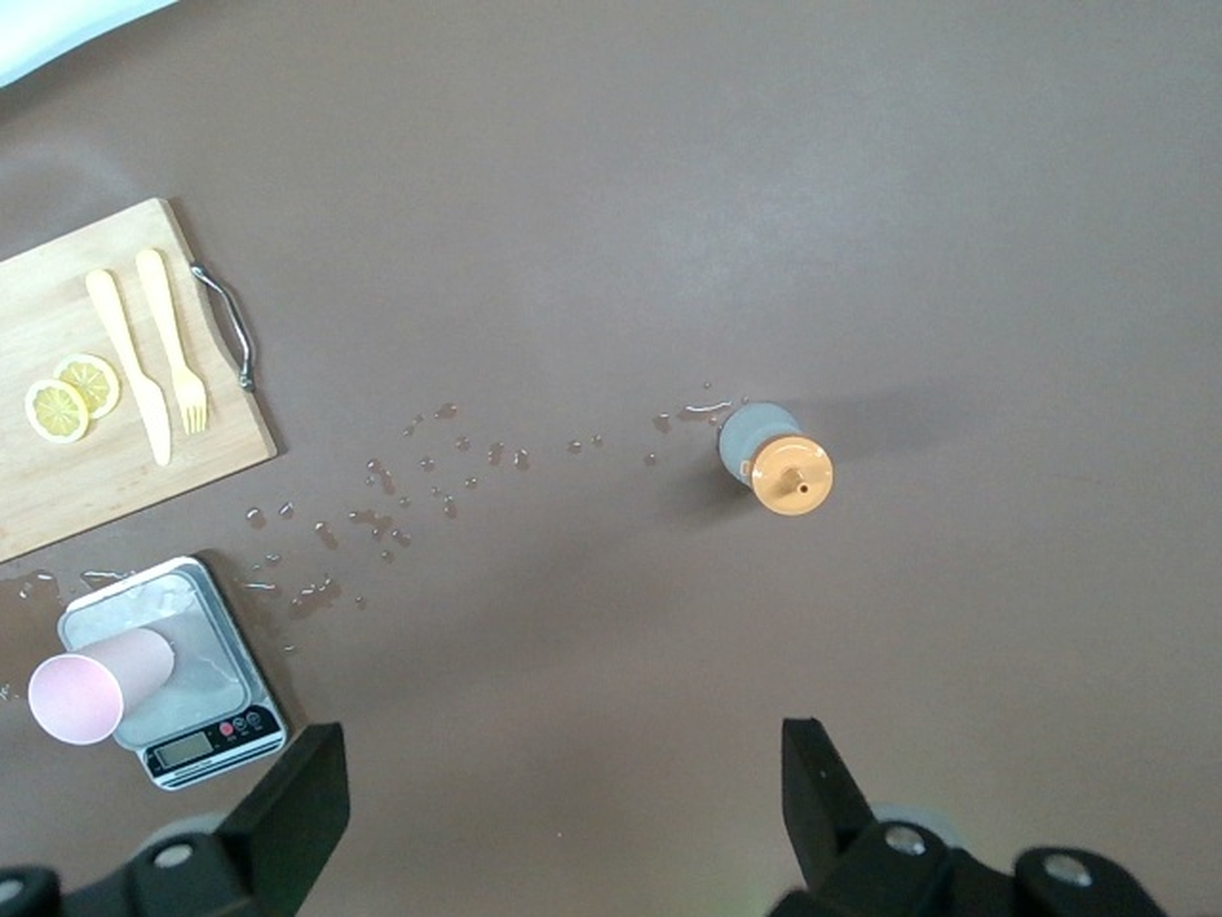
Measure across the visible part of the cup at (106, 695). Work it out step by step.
Actual span ≈ 6.9 cm
Opposite edges: (88, 644), (118, 725)
Apparent span = √((118 - 88)² + (725 - 644)²) = 86 px
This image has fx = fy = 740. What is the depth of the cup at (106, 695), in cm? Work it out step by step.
Distance from the camera = focal length × actual span / apparent span = 740 × 6.9 / 86 = 59.4 cm
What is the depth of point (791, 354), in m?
0.63
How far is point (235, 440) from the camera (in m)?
0.65
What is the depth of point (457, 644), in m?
0.69
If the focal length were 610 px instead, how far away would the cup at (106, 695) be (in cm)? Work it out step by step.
Distance from the camera = focal length × actual span / apparent span = 610 × 6.9 / 86 = 48.9 cm
